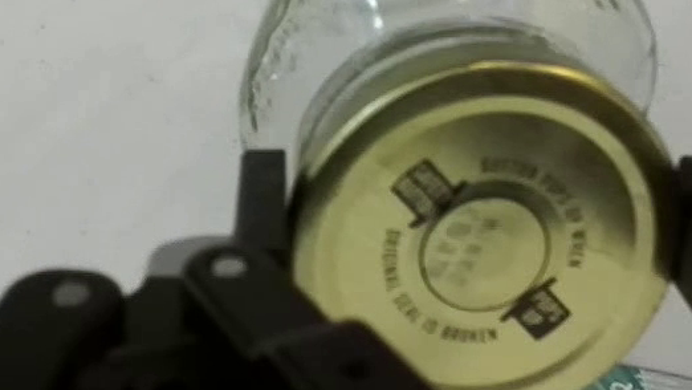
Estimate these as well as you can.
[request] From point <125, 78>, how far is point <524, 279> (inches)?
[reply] Roughly 9 inches.
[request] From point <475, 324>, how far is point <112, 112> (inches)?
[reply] Roughly 9 inches.
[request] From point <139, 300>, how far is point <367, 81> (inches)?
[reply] Roughly 2 inches.
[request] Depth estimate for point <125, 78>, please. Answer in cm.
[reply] Roughly 35 centimeters.
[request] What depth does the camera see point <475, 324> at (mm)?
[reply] Roughly 164 millimeters.
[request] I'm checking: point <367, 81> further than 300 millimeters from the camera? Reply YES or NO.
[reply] NO.
